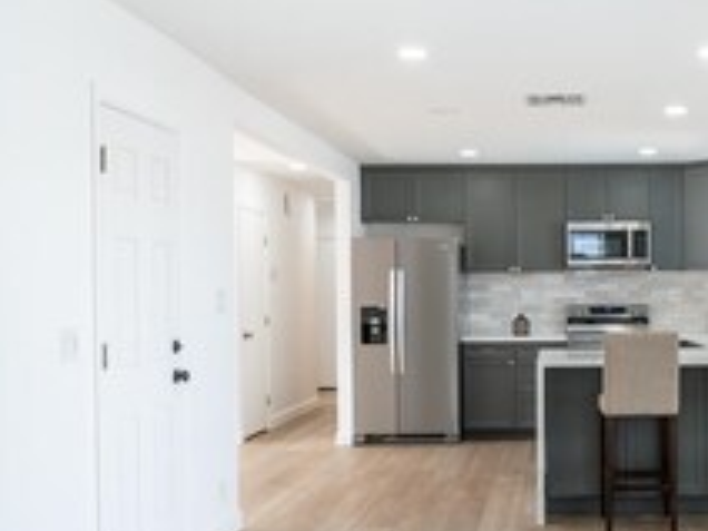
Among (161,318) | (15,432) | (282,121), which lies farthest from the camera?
(282,121)

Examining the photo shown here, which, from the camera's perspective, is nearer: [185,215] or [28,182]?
[28,182]

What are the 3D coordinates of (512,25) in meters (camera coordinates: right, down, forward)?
(0.70, -1.03, 3.64)

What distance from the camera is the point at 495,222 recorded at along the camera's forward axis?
7.59 metres

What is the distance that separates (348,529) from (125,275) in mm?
1861

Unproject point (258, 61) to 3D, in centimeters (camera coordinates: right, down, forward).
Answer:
(-40, -99, 451)

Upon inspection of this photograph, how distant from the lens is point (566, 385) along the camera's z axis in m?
4.74

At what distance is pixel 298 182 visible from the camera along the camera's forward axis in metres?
9.43

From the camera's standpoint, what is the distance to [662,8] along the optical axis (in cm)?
328

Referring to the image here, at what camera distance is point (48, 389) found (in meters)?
3.29

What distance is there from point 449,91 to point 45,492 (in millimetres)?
2868

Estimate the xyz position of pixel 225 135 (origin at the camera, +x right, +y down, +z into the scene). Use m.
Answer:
(-0.60, -0.68, 4.88)

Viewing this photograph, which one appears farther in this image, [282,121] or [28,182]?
[282,121]

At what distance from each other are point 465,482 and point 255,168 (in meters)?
3.87

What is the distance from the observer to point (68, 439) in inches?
134

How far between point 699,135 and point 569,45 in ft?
8.31

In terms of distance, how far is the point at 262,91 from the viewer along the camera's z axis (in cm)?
517

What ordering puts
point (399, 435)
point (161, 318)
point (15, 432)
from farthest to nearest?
1. point (399, 435)
2. point (161, 318)
3. point (15, 432)

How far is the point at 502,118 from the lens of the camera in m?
5.59

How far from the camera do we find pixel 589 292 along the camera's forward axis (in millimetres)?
7582

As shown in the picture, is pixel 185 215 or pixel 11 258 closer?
pixel 11 258

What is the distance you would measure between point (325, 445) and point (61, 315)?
430cm

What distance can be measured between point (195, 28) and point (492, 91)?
165 centimetres
